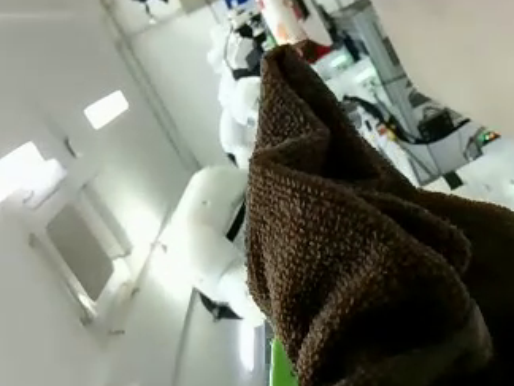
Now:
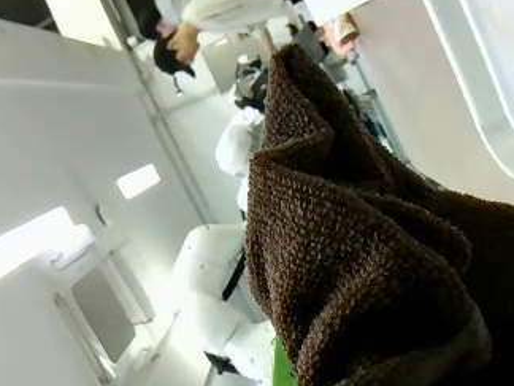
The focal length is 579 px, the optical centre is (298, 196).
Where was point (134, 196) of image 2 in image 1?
[103, 125]
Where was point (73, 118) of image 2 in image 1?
[37, 49]
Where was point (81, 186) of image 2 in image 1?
[48, 120]
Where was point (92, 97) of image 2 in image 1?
[55, 27]
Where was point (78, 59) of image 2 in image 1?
out of view
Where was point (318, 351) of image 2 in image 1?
on the gripper
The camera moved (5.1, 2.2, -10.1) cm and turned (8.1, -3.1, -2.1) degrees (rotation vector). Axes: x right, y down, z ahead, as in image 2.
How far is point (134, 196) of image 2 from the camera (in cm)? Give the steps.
In image 1: (103, 125)
Lens distortion: too large to triangulate
Estimated depth ~ 466.0 cm
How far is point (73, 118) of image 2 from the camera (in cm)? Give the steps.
In image 1: (37, 49)
Lens distortion: too large to triangulate
Estimated depth ~ 420.6 cm
